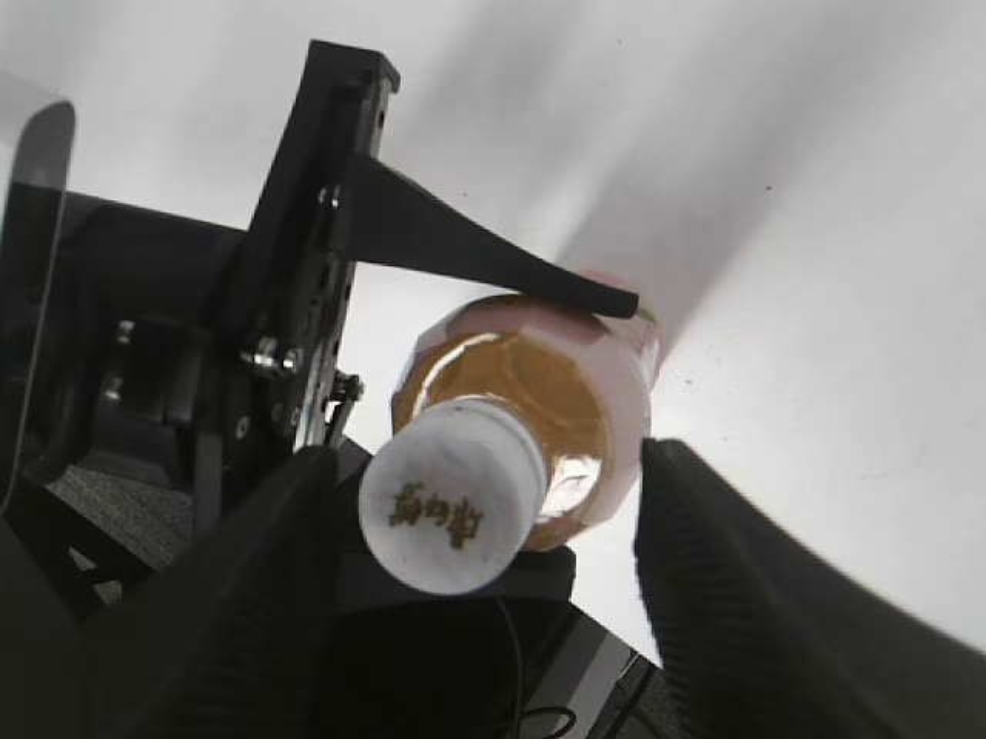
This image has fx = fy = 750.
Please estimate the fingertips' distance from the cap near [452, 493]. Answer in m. 0.006 m.
